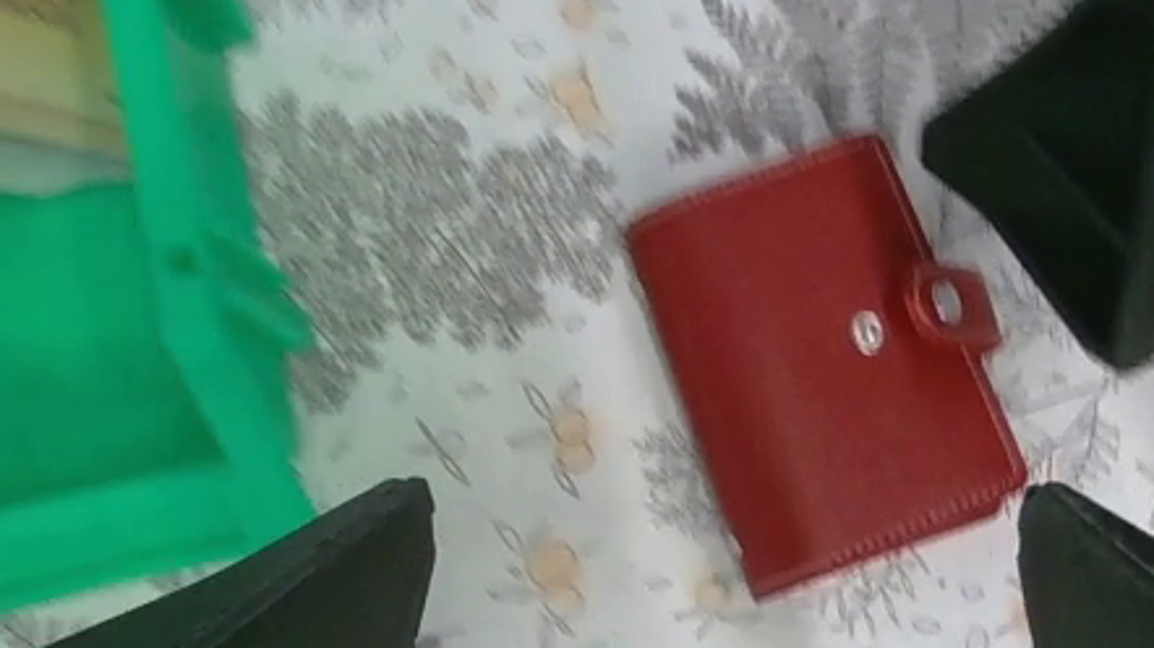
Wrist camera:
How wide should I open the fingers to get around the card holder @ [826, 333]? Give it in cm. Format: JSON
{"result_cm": 8.2}

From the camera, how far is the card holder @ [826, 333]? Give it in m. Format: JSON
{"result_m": 0.290}

